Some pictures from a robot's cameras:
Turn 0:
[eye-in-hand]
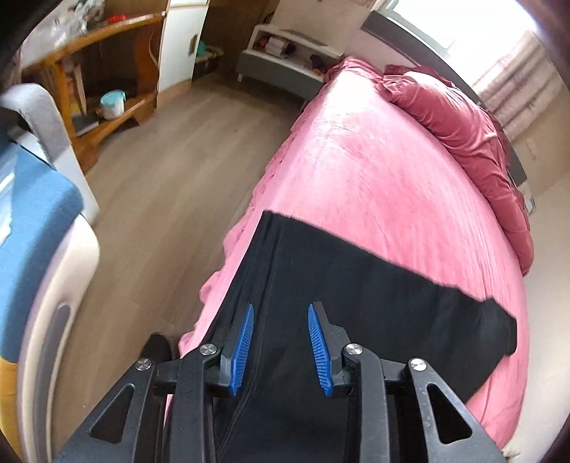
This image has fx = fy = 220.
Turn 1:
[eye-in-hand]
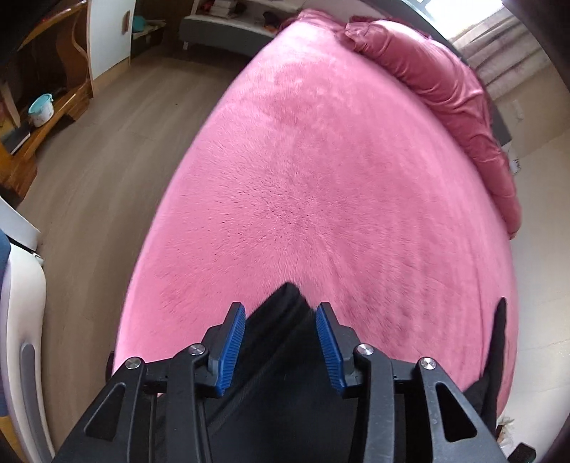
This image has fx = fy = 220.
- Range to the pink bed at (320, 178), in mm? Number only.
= 179
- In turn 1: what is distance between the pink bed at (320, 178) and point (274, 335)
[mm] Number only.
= 131
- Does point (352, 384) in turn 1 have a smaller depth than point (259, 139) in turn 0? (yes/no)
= yes
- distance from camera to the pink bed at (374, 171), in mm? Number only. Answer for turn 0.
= 302
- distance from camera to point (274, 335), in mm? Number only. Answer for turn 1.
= 128
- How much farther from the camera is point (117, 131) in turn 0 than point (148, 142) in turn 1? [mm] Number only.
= 92
